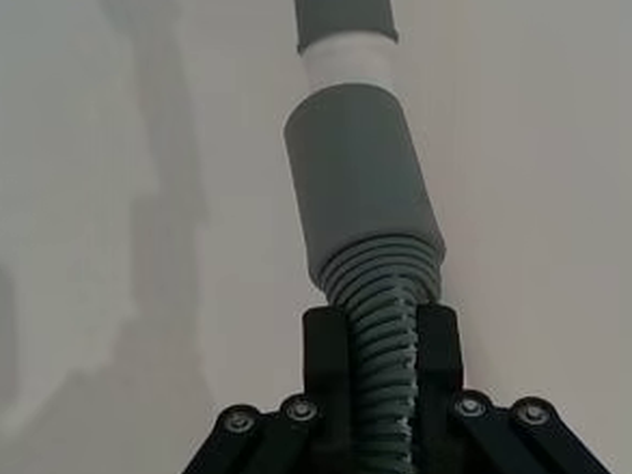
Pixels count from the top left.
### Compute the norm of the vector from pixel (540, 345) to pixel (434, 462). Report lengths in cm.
Approx. 26.7 centimetres.

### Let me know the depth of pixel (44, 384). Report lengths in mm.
Approx. 263 millimetres.

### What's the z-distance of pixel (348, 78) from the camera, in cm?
Approx. 18.8 centimetres.

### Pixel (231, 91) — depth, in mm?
Approx. 372 millimetres.

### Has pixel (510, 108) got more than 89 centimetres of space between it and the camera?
No.

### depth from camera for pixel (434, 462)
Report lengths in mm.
Approx. 149 millimetres.

